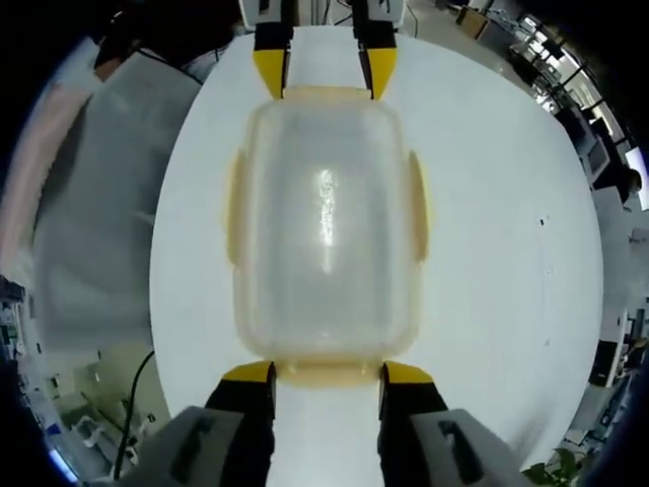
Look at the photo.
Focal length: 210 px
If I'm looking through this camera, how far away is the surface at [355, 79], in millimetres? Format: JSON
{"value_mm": 233}
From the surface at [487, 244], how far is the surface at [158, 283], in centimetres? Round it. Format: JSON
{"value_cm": 41}
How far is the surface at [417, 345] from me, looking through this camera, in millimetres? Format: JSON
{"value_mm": 198}
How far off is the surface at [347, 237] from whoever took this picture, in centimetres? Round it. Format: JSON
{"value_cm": 19}
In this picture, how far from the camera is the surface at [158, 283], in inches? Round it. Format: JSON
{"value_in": 8}
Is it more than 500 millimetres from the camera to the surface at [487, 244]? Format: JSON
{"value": false}
